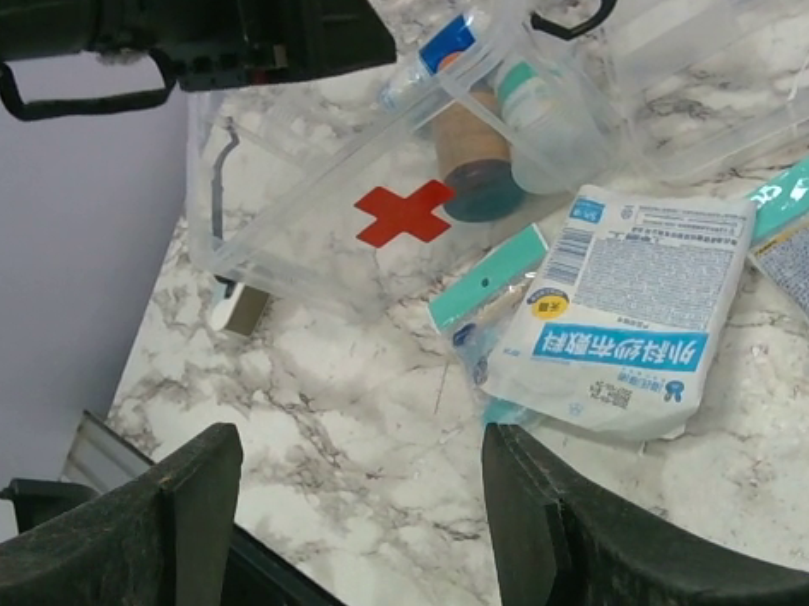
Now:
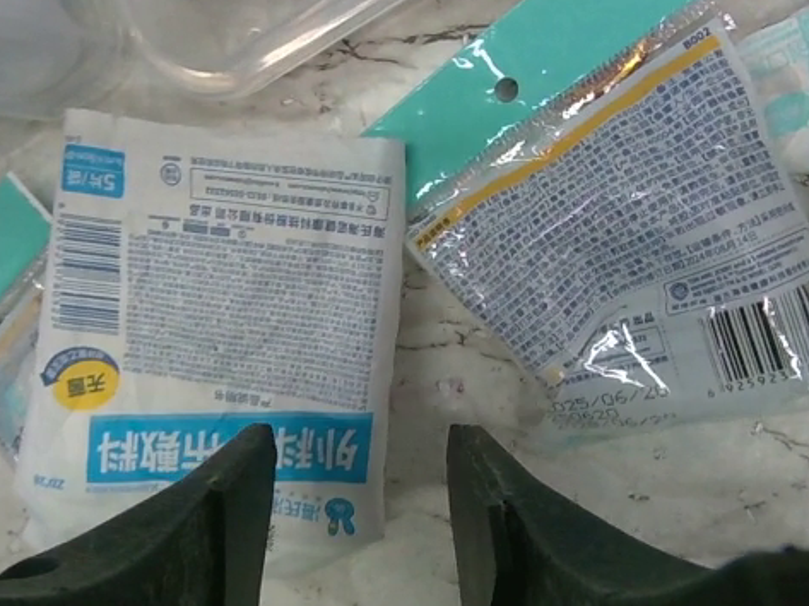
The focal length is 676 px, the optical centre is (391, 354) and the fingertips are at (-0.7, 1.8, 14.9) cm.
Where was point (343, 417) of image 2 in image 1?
[690, 334]
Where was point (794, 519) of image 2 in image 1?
out of view
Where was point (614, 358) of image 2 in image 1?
out of view
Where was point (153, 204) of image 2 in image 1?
[612, 226]
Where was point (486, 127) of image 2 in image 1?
[806, 199]
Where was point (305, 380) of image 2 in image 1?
[672, 316]
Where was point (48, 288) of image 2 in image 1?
[546, 259]
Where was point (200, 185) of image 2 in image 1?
[641, 219]
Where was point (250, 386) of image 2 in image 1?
[639, 316]
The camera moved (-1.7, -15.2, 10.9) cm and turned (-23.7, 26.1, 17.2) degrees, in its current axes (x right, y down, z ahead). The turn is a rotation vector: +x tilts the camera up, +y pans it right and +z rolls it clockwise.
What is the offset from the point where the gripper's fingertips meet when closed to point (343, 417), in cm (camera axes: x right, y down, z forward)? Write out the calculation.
In image 1: (690, 334)
Lens distortion: small
Corrected for the turn = (690, 334) rotated by (23.7, -26.1, -17.2) degrees = (316, 0)
Shift in y = 0 - 417 = -417 px
Pixels from centre = 0 - 354 = -354 px
Depth = (focal length * move down - pixels from centre * move ahead) / shift = (676 * (-15.2) - (-354) * 10.9) / (-417) = (-10275.2 - (-3858.6)) / (-417) = -6416.6 / (-417) = 15.4 cm
Right of the camera = (x - centre x) * depth / focal length = (343 - 391) * 15.4 / 676 = -1.1 cm
Down from the camera = (y - centre y) * depth / focal length = (417 - 354) * 15.4 / 676 = 1.4 cm
From the fingertips = (right, down, depth) - fingertips = (-1.1, 1.4, 15.4) - (-0.7, 1.8, 14.9) = (-0.4, -0.4, 0.5) cm
Would the fingertips close on that exact spot? maybe
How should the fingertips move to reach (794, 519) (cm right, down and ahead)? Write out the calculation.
In image 1: out of view, so can't triangulate
Estimated depth: about 15.4 cm
Right of the camera = (x - centre x) * depth / focal length = (794 - 391) * 15.4 / 676 = 9.2 cm
Down from the camera = (y - centre y) * depth / focal length = (519 - 354) * 15.4 / 676 = 3.8 cm
From the fingertips = (right, down, depth) - fingertips = (9.2, 3.8, 15.4) - (-0.7, 1.8, 14.9) = (9.9, 2.0, 0.5) cm
Would the fingertips close on that exact spot? no
